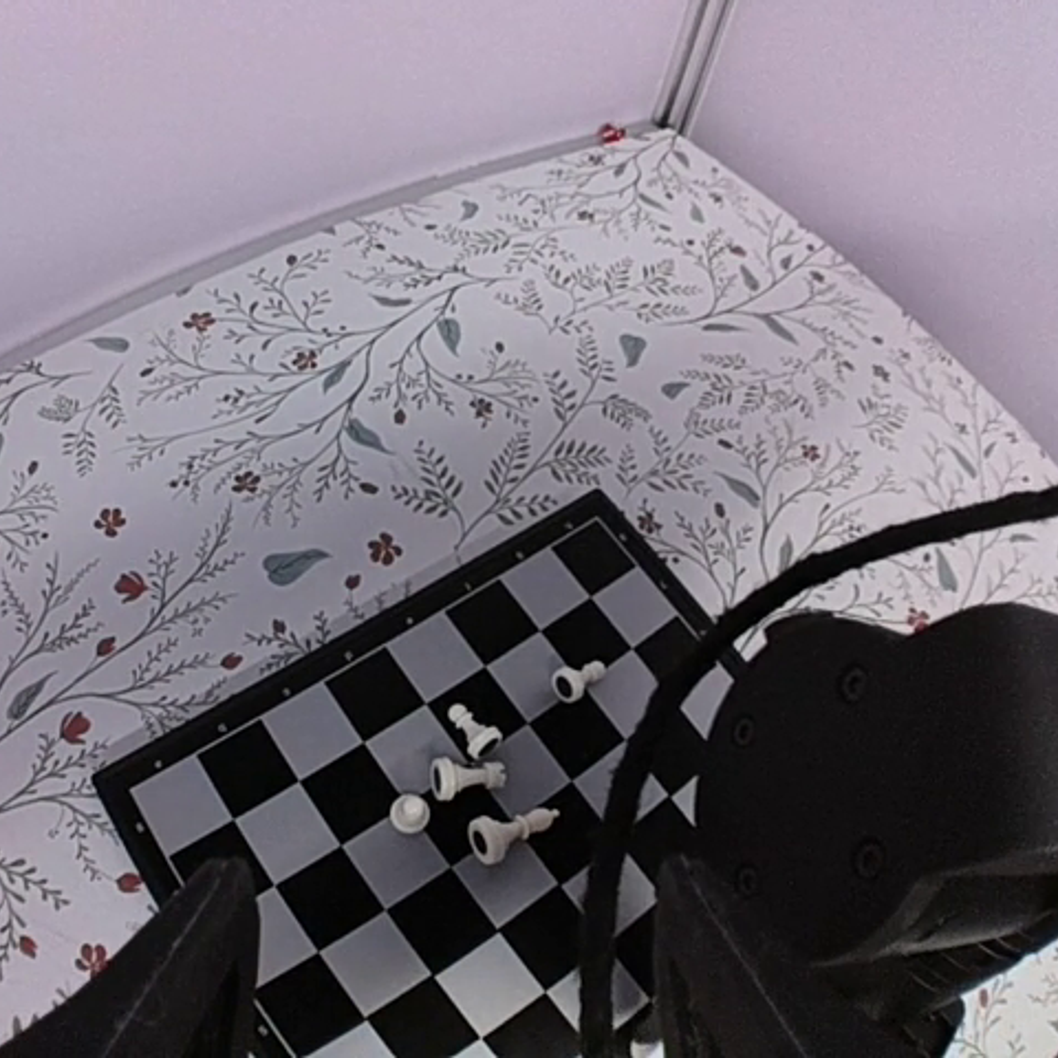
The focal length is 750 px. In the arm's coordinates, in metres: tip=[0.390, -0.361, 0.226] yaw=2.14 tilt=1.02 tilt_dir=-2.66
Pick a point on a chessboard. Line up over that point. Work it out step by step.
Chessboard: at (408, 948)
Going straight down, the gripper lands at: (386, 929)
Error right in the image ≈ 0.009 m
Error up in the image ≈ -0.008 m
Image right, in the arm's axes = (cos(yaw), sin(yaw)) = (cos(2.14), sin(2.14)) = (-0.539, 0.842)
Image up, in the arm's axes = (-sin(yaw), cos(yaw)) = (-0.842, -0.539)
Move = error right · image right + error up · image up = 0.009 · (-0.539, 0.842) + (-0.008) · (-0.842, -0.539) = (0.002, 0.012) m
Goal = tip + move = (0.390, -0.361) + (0.002, 0.012) = (0.392, -0.349) m
Distance to move = √(0.002² + 0.012²) = 0.012 m
Lined up before the move (within 0.02 m)? 0.012 < 0.02, so yes
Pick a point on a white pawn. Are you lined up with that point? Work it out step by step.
White pawn: at (492, 838)
Going straight down, the gripper lands at: (386, 929)
Error right in the image ≈ 0.039 m
Error up in the image ≈ 0.035 m
Image right, in the arm's axes = (cos(yaw), sin(yaw)) = (cos(2.14), sin(2.14)) = (-0.539, 0.842)
Image up, in the arm's axes = (-sin(yaw), cos(yaw)) = (-0.842, -0.539)
Move = error right · image right + error up · image up = 0.039 · (-0.539, 0.842) + 0.035 · (-0.842, -0.539) = (-0.050, 0.014) m
Goal = tip + move = (0.390, -0.361) + (-0.050, 0.014) = (0.340, -0.347) m
Distance to move = √((-0.050)² + 0.014²) = 0.052 m
Lined up (within 0.02 m)? 0.052 ≥ 0.02, so no
